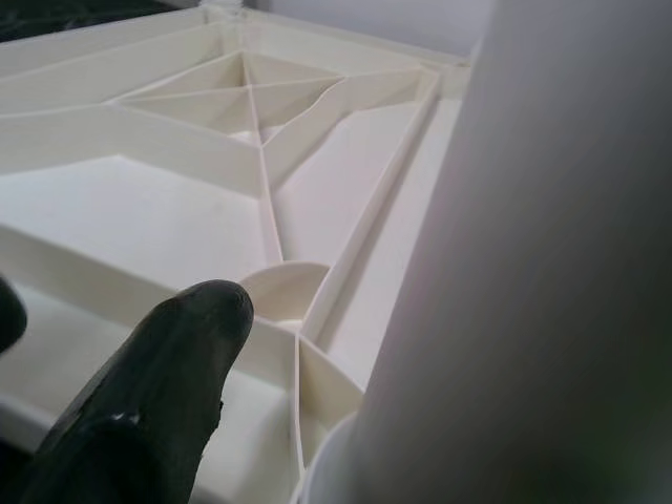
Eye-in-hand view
Find the difference in distance from the camera, the point at column 247, row 298 versus the point at column 70, row 406. In inches, please. Answer in JSON.
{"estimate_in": 1.3}
Would you say the point at column 118, row 358 lies more than 1.6 inches from where the camera is? Answer in JSON.
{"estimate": true}
Find the depth of the point at column 638, row 51. In inches, please. Answer in JSON.
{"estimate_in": 2.4}
Estimate the distance between the camera and the point at column 584, row 200. In inches, please. Answer in JSON.
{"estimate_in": 2.6}
How far from the camera would you say the point at column 159, row 395 is (inches)? Answer in JSON.
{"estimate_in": 2.5}
How long would a straight line from the point at column 584, row 200 to the point at column 70, row 406 be (inches)? Answer in JSON.
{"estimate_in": 3.3}
The point at column 638, row 80 — depth (inches)? Answer in JSON.
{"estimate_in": 2.4}
